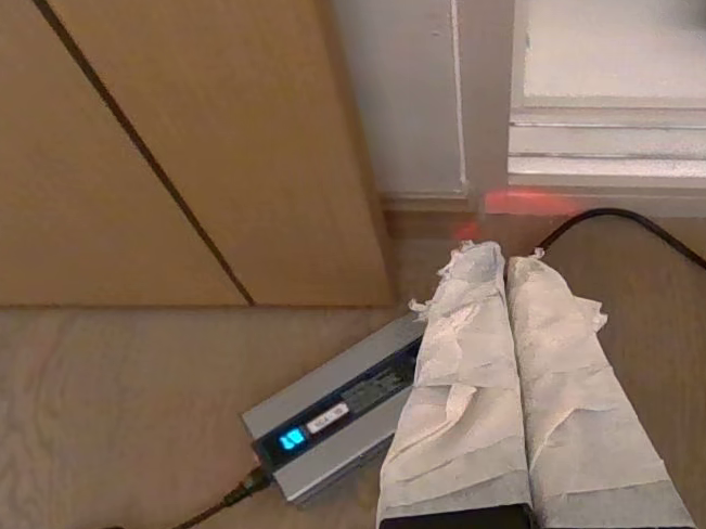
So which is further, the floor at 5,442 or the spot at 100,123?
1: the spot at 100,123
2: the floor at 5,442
2
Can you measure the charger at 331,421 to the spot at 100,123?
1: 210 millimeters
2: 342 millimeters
2
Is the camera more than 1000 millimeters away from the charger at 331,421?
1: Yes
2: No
2
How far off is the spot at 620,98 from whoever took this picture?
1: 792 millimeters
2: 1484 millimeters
1
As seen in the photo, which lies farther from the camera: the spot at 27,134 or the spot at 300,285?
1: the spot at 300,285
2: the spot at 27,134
1
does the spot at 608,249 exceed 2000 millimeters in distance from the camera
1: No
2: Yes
1
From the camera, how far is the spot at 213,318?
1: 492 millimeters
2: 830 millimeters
2
